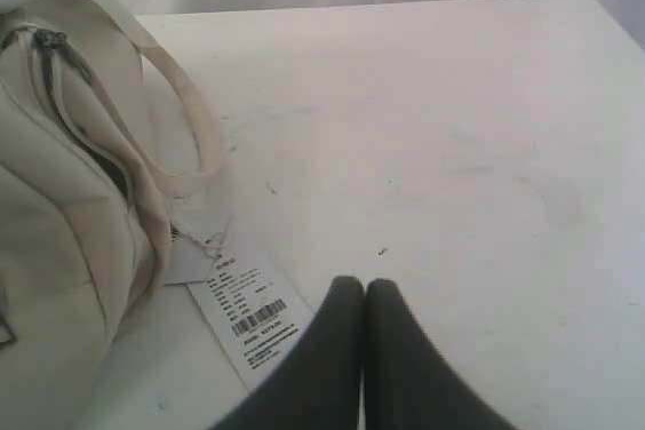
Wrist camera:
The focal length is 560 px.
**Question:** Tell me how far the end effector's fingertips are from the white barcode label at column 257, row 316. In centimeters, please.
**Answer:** 20.2

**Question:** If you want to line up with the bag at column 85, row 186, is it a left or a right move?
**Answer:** left

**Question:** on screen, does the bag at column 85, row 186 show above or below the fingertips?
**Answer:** above

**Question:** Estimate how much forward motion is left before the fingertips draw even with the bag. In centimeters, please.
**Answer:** 11.4

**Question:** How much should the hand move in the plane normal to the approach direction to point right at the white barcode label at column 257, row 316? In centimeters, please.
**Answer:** 5.6 left, 11.0 down

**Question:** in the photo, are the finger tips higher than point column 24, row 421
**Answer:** yes

